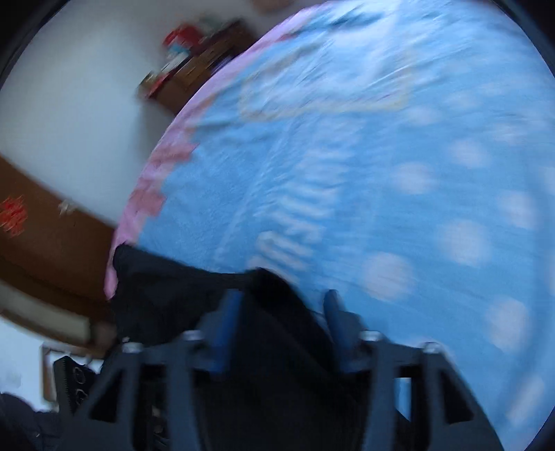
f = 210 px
Prompt: What is the distance between the camera and pixel <392, 262>? Use inches.
Response: 4.8 inches.

Prompt: pixel <440, 221> further from lens than pixel <314, 187>
Write 1 for yes and 0 for no.
Response: 0

Prompt: Can you tell how far pixel <403, 116> is from the camera? Use inches.
Response: 5.9 inches.

Prompt: Estimate the camera's range to pixel <165, 87>. Use inches.
Response: 48.4 inches.

Prompt: Depth of pixel <286, 73> from the viewer? Use inches.
Response: 12.2 inches.

